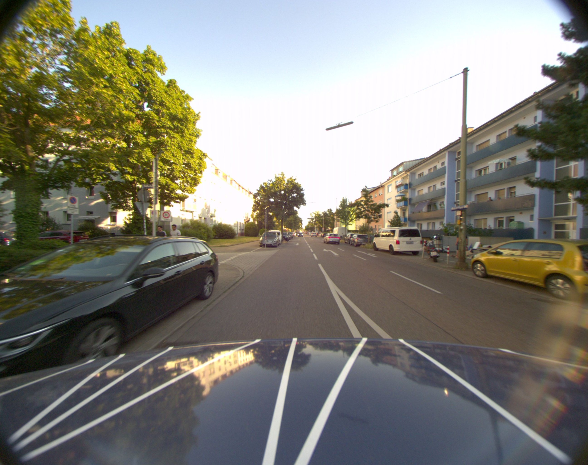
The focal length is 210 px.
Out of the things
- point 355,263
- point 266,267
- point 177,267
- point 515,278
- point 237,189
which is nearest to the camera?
point 177,267

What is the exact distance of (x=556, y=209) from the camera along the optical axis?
16.1 metres

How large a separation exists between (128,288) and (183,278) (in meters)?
1.14

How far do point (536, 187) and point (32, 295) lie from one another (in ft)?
53.6

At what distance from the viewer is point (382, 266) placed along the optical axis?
10339mm

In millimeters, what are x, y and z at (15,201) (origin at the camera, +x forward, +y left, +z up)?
(9457, 12816, 1536)

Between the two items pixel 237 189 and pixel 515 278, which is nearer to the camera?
pixel 515 278

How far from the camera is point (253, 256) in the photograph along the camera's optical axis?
13.5 metres

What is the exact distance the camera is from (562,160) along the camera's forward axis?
696 centimetres

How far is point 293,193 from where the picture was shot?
29.2 meters

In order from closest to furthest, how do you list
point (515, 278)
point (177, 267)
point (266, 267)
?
point (177, 267) < point (515, 278) < point (266, 267)

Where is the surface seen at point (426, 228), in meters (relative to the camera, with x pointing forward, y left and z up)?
(32.36, -20.54, 1.04)

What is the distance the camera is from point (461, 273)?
897 centimetres

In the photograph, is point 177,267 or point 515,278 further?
point 515,278

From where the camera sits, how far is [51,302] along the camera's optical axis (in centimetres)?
220

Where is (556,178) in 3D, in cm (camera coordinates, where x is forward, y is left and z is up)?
(1607, -2034, 439)

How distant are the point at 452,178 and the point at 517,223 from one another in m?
9.82

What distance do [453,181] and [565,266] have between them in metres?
26.1

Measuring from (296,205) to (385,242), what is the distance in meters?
14.5

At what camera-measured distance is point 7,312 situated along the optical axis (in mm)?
1974

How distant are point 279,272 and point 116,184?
1595 cm

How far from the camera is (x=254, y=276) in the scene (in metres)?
7.73

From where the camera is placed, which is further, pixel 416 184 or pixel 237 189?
pixel 237 189
